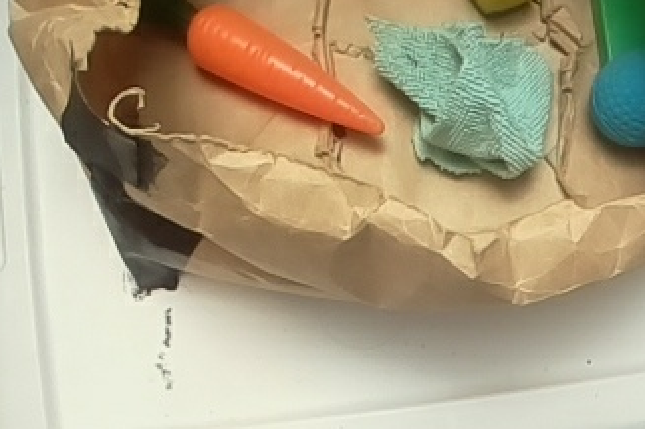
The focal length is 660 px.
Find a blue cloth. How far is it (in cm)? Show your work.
Pixel: (475, 96)
Edge pixels: (459, 172), (462, 21)
Size in the image = √((462 − 459)² + (172 − 21)²) = 151 px
True size ≈ 6.2 cm
Distance = focal length × true size / size in the image = 660 × 6.2 / 151 = 27.1 cm
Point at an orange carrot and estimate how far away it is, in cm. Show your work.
Pixel: (278, 66)
Edge pixels: (244, 87), (272, 32)
Size in the image = √((272 − 244)² + (87 − 32)²) = 62 px
True size ≈ 2.6 cm
Distance = focal length × true size / size in the image = 660 × 2.6 / 62 = 27.7 cm
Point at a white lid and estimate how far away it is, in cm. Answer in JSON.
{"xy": [387, 364], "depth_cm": 29.2}
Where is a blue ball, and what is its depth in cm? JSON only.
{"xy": [642, 96], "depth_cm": 26.4}
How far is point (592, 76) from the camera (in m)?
0.295
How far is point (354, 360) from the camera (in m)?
0.293
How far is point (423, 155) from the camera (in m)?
0.287
